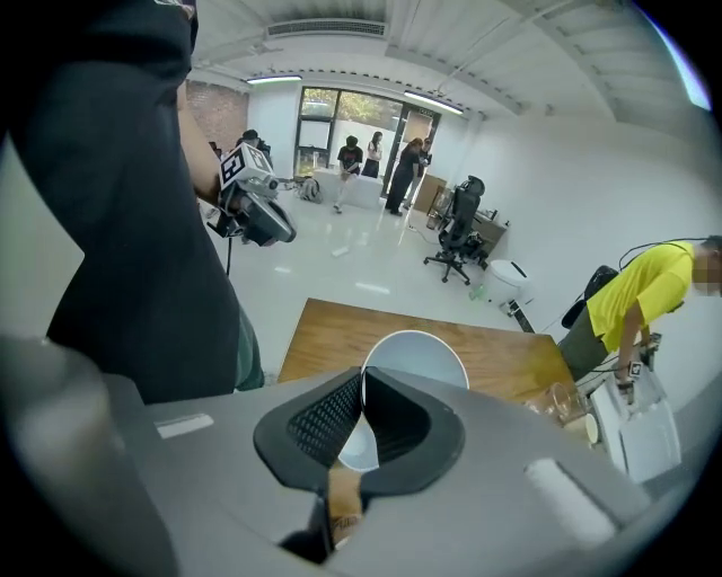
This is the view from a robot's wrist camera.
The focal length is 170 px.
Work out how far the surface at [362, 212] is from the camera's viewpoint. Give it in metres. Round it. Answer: Estimated at 3.22 metres.
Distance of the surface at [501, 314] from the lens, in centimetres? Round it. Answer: I'd say 174 centimetres.
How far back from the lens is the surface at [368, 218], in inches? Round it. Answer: 119 inches from the camera.
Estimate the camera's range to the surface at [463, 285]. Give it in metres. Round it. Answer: 2.03 metres or so.
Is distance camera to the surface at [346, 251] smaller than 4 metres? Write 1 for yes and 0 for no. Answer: 1
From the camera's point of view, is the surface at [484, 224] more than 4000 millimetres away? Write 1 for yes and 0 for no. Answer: 0
